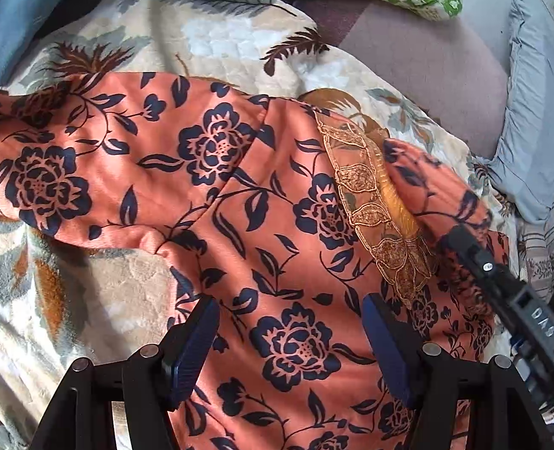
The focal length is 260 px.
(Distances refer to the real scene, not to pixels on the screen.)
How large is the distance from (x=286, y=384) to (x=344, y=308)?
0.292 ft

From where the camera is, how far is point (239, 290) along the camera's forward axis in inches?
8.22

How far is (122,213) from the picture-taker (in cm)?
18.5

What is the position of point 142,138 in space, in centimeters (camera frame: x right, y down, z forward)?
(-12.4, -7.9, 20.9)

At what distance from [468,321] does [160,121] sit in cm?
48.1

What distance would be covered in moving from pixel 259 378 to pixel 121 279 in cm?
13.7

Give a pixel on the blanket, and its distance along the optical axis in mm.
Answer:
(88, 288), 167 mm

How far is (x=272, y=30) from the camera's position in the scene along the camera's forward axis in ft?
0.953

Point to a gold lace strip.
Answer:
(372, 211)

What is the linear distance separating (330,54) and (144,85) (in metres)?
0.273

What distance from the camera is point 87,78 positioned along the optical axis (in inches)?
7.50

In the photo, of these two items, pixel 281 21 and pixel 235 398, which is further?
pixel 281 21

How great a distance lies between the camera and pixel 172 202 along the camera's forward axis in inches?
8.28

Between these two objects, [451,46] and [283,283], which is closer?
[283,283]

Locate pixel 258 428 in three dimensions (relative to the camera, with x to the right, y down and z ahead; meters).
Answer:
(-0.017, 0.163, 0.165)

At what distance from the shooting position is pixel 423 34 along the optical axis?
0.335 metres

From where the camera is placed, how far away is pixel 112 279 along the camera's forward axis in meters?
0.180

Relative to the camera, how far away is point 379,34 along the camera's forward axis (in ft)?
1.153

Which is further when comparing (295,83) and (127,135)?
(295,83)

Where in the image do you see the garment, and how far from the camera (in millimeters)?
(211, 177), 231 millimeters
